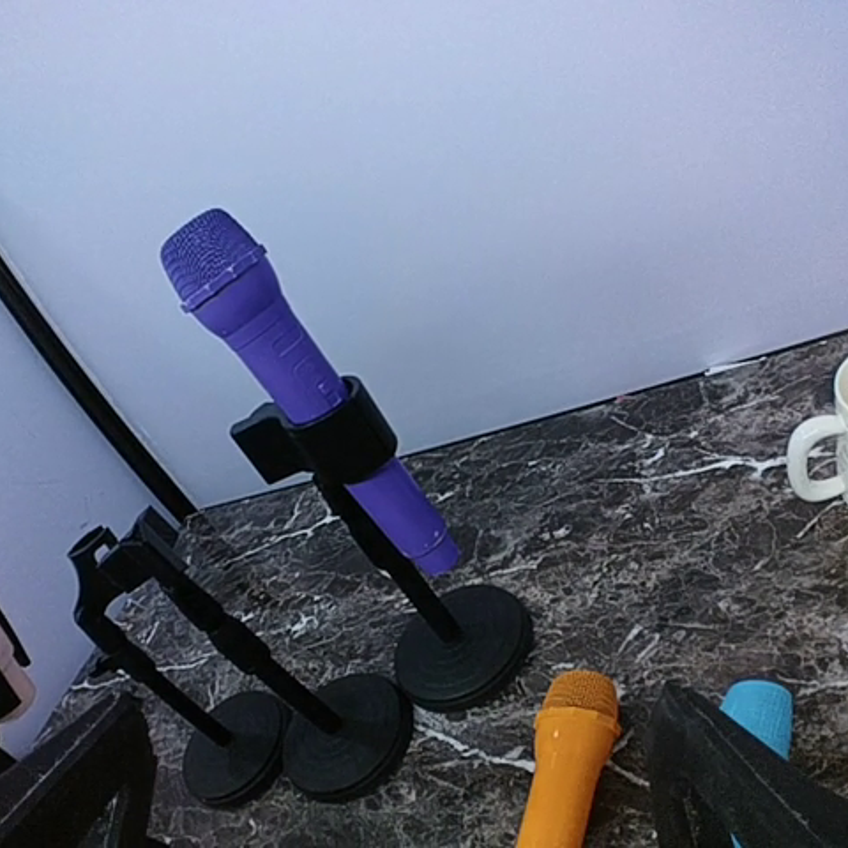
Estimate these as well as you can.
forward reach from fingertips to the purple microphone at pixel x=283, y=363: 20.3 centimetres
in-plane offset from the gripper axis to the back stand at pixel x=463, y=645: 4.5 centimetres to the right / 23.3 centimetres down
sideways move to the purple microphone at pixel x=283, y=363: 5.5 centimetres to the left
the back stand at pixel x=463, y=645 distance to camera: 41.2 centimetres
